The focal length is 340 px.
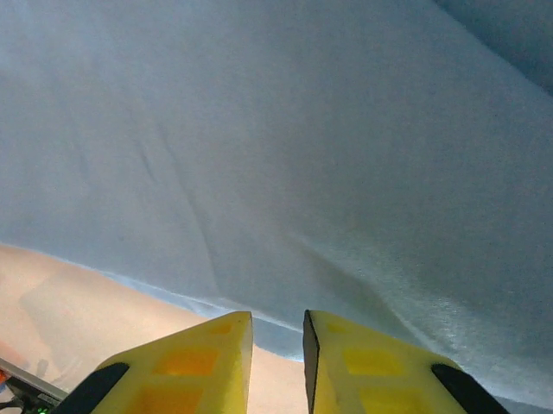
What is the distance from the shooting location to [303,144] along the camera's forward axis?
117 mm

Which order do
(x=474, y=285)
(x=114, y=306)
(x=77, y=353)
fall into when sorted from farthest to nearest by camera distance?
(x=77, y=353), (x=114, y=306), (x=474, y=285)

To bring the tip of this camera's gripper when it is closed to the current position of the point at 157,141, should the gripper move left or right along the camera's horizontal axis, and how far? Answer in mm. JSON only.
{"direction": "left", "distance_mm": 51}

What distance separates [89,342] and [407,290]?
0.284 metres

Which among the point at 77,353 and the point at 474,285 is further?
the point at 77,353

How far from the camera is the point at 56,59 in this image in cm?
14.5

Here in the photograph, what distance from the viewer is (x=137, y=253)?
0.629ft

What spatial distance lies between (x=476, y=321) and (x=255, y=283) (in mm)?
92

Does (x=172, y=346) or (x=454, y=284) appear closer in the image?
(x=172, y=346)

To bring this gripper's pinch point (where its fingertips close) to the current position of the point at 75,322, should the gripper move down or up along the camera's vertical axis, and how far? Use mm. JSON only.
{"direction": "down", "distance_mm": 64}

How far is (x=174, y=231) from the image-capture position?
0.169 m

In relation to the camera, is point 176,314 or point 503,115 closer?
point 503,115

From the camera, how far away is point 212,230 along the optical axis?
0.157 metres

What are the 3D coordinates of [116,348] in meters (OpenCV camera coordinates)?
(-0.130, 0.116, 0.275)

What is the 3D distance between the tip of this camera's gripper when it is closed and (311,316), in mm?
13

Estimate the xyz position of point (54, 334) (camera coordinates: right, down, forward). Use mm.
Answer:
(-213, 123, 324)

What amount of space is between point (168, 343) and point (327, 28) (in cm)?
9.2

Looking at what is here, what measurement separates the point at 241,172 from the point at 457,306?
0.094m

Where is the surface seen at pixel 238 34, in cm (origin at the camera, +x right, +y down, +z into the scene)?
(-1.1, -5.5, 10.7)

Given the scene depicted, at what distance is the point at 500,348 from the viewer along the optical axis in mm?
127

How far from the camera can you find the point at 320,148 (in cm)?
11.5

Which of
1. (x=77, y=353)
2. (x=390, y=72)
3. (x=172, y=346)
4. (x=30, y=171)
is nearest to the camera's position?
(x=172, y=346)

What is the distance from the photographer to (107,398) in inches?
2.15

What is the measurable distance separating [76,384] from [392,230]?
1.353ft

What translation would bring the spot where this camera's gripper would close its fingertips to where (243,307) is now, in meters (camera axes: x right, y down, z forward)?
(-0.017, 0.018, 0.079)

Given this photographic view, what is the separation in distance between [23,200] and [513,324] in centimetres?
26.9

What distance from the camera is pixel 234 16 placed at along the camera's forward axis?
10.5cm
